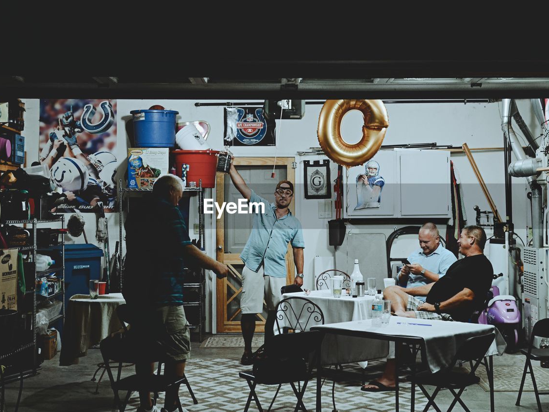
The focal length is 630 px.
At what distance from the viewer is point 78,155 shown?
8093 millimetres

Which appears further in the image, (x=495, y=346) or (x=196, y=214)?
(x=196, y=214)

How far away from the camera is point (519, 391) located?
470cm

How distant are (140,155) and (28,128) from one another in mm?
1705

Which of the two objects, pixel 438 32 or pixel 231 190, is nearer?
pixel 438 32

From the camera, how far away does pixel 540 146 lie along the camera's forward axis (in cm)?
739

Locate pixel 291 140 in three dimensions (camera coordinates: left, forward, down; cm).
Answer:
(-22, 819, -85)

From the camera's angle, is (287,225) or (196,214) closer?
(287,225)

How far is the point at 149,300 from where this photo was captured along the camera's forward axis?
13.4 ft

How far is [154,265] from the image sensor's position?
13.4ft

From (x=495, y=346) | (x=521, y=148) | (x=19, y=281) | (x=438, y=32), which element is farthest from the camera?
(x=521, y=148)

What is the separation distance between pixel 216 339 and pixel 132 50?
17.0 feet

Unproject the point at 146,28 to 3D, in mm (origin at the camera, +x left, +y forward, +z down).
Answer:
(624, 3074, -864)

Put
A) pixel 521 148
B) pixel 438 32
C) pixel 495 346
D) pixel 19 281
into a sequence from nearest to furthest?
pixel 438 32
pixel 495 346
pixel 19 281
pixel 521 148

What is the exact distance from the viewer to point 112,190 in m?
8.09

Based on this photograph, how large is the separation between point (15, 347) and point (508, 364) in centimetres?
470

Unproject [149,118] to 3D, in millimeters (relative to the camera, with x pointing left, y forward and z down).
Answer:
(1489, 7538, -1040)

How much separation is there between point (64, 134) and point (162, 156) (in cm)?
152

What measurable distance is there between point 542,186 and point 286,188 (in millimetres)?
2850

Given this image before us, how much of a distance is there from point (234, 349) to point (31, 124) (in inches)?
154

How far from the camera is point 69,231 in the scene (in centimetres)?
785

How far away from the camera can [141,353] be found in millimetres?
4151

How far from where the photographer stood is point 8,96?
11.3ft
